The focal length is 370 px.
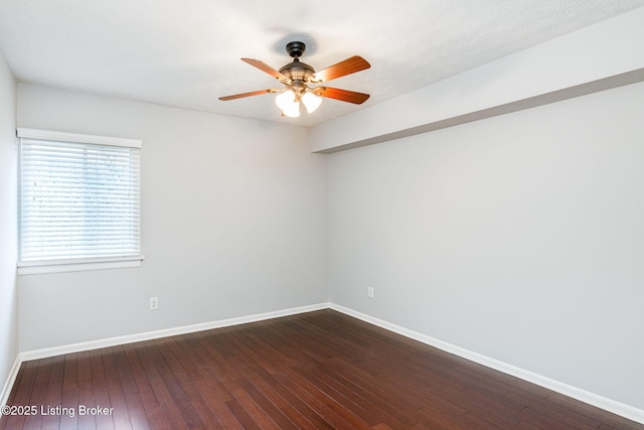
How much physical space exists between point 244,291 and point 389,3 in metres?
3.52

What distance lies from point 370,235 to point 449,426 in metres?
2.48

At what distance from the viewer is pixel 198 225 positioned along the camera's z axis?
13.8 ft

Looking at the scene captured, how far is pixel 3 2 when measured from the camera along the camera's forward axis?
6.72 ft

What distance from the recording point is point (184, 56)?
275cm

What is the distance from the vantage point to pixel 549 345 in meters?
2.84

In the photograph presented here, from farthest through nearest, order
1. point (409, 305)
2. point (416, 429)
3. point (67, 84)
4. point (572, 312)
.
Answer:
point (409, 305)
point (67, 84)
point (572, 312)
point (416, 429)

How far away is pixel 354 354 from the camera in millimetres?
3506

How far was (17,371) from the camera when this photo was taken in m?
3.06

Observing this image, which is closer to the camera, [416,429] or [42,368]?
[416,429]

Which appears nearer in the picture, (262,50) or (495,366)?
(262,50)

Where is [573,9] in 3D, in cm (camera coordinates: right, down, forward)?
(148, -121, 215)

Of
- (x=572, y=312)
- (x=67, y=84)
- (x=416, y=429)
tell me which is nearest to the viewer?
(x=416, y=429)

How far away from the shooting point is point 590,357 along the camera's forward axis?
8.60ft

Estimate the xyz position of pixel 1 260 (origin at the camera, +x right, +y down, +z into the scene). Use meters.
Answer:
(-2.29, 0.32, 2.61)

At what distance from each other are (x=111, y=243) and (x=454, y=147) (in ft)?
11.7

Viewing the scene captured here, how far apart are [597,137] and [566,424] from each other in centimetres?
195

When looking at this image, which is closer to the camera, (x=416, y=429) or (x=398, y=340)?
(x=416, y=429)

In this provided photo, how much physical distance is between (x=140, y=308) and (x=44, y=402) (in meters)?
1.29

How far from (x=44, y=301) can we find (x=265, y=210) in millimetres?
2415

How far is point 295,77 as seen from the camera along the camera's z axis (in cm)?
258

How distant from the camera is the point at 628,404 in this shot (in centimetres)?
244

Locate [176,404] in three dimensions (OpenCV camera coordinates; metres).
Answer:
(-1.04, 1.35, 2.60)
